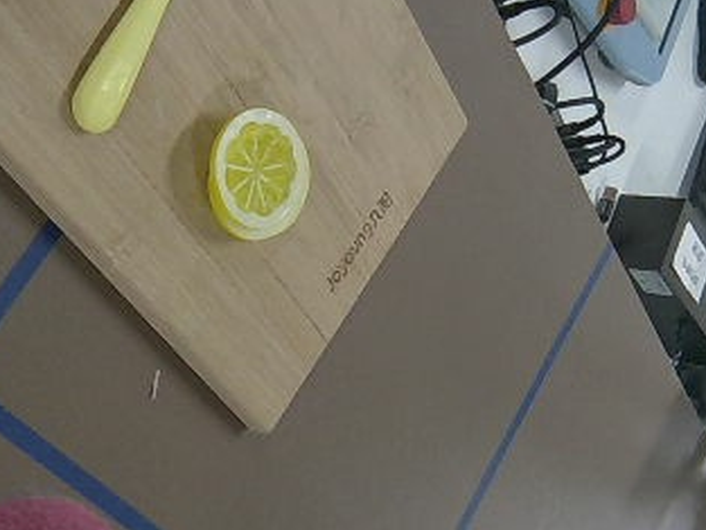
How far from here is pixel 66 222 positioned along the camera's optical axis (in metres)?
0.462

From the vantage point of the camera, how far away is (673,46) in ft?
3.412

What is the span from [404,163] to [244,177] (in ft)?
0.481

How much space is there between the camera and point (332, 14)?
56.7cm

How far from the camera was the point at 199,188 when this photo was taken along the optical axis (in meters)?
0.510

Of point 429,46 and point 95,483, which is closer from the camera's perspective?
point 95,483

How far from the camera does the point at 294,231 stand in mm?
563

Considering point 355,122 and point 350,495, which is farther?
point 350,495

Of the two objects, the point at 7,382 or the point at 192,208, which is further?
the point at 192,208

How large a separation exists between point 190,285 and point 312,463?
0.160 metres

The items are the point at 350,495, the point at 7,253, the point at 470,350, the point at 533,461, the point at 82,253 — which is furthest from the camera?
the point at 533,461

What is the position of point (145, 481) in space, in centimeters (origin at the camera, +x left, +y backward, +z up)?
(10.5, -52.4, -11.0)

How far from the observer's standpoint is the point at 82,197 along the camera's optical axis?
46.1cm

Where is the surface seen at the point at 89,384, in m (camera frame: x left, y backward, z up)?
(0.126, -0.493, -0.057)

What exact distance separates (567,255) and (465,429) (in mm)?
165

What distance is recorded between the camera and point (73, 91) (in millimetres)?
453

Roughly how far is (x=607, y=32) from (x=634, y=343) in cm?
27.1

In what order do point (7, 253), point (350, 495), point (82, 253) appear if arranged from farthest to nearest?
point (350, 495)
point (82, 253)
point (7, 253)

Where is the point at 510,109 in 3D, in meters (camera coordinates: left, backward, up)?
(-0.107, -0.728, 0.106)

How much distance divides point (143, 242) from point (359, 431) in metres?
0.220

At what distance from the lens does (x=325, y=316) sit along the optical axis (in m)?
0.590

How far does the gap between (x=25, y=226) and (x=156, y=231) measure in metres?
0.062

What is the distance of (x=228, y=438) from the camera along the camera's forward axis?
0.566 m
